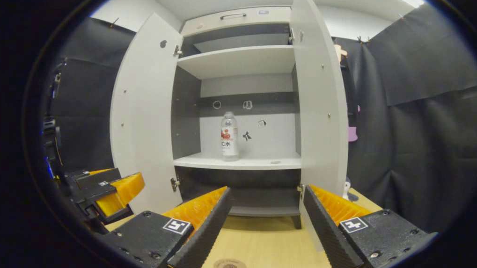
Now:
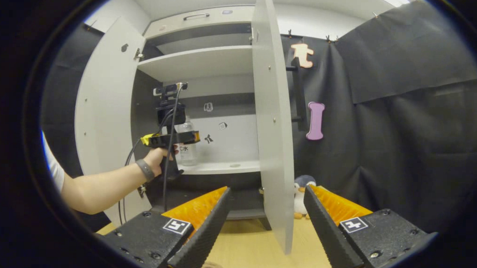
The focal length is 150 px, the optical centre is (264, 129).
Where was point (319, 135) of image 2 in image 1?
[354, 137]
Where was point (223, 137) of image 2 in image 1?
[263, 134]
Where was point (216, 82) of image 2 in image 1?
[256, 80]
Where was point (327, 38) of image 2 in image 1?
[359, 39]
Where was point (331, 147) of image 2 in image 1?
[365, 149]
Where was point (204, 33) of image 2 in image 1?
[242, 32]
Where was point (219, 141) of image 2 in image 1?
[258, 138]
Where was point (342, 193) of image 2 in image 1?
[371, 196]
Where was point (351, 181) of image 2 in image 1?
[381, 184]
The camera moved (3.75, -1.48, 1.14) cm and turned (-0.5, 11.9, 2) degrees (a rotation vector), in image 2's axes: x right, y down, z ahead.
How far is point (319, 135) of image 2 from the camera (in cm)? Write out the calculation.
In image 1: (354, 137)
Lens distortion: too large to triangulate
Depth by eye ≈ 101.0 cm
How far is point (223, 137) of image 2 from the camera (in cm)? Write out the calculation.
In image 1: (263, 134)
Lens distortion: small
With the camera's turn undone = (263, 134) rotated by (0.5, -11.9, -2) degrees = (232, 133)
Parallax in x = 232 - 223 = 9 px, too small to triangulate
Depth by eye ≈ 69.0 cm
